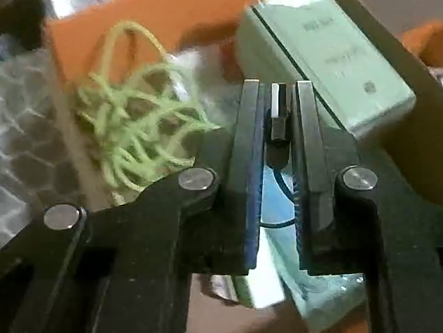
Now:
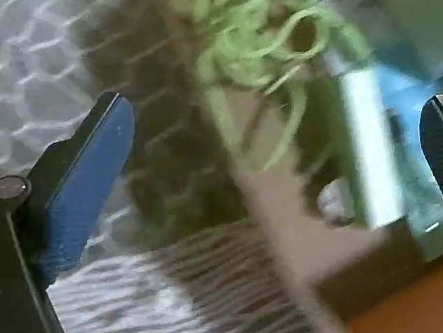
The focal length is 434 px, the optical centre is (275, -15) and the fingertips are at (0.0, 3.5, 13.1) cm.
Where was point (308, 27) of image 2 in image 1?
[195, 139]
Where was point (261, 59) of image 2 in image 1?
[157, 166]
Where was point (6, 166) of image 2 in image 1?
out of view
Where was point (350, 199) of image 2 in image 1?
[231, 286]
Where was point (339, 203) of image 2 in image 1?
[223, 289]
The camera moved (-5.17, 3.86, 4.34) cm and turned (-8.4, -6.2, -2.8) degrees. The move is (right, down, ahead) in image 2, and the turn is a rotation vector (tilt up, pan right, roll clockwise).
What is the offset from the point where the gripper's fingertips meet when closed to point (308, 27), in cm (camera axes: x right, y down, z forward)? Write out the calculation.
Same point in image 1: (195, 139)
Lens distortion: significant, but it mostly cancels in the depth
Without the rotation = (195, 139) rotated by (8.4, 6.2, 2.8) degrees = (239, 66)
Parallax in x = 239 - 308 = -69 px
Pixels from centre = 239 - 275 = -36 px
Depth = (focal length * move right - pixels from centre * move ahead) / parallax = (434 * (-5.17) - (-36) * 4.34) / (-69) = (-2243.78 - (-156.24)) / (-69) = -2087.54 / (-69) = 30.3 cm
Right of the camera = (x - centre x) * depth / focal length = (308 - 275) * 30.3 / 434 = 2.3 cm
Down from the camera = (y - centre y) * depth / focal length = (27 - (-15)) * 30.3 / 434 = 2.9 cm
From the fingertips = (right, down, depth) - fingertips = (2.3, 2.9, 30.3) - (0.0, 3.5, 13.1) = (2.3, -0.6, 17.2) cm
If I closed now, would that point be between the fingertips? no
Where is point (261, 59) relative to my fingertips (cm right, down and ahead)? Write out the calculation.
Same point in image 1: (157, 166)
Lens distortion: too large to triangulate
Depth by eye ~ 28.1 cm
Right of the camera = (x - centre x) * depth / focal length = (261 - 275) * 28.1 / 434 = -0.9 cm
Down from the camera = (y - centre y) * depth / focal length = (59 - (-15)) * 28.1 / 434 = 4.8 cm
From the fingertips = (right, down, depth) - fingertips = (-0.9, 4.8, 28.1) - (0.0, 3.5, 13.1) = (-0.9, 1.3, 15.0) cm
If I closed now, would that point be between the fingertips? no
